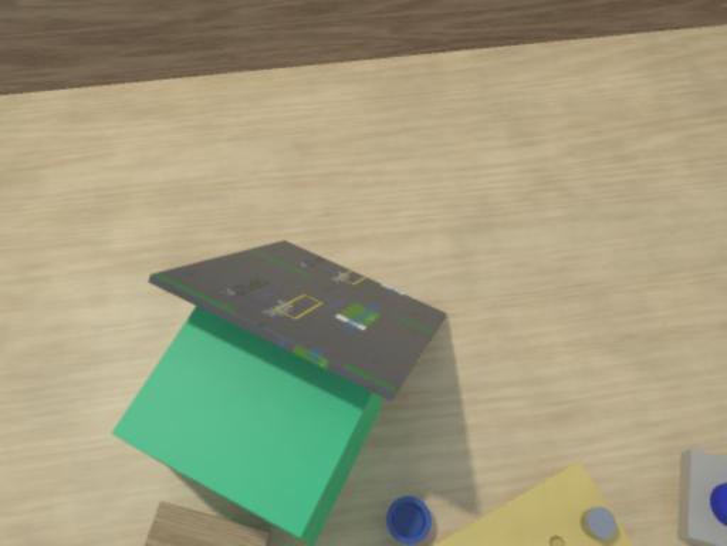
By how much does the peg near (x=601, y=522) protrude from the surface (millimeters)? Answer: 14 mm.
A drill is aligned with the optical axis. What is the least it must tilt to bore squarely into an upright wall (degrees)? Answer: 64 deg.
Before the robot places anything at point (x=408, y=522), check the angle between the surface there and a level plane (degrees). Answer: 0 deg.
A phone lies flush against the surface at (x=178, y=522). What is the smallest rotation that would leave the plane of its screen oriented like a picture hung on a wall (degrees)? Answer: 90 deg.
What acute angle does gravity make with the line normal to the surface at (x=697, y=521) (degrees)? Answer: 1 deg.
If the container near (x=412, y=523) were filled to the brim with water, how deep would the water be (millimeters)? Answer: 11 mm.
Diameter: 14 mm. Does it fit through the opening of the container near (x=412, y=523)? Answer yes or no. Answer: Yes.
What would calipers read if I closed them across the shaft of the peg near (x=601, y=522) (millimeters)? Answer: 19 mm.
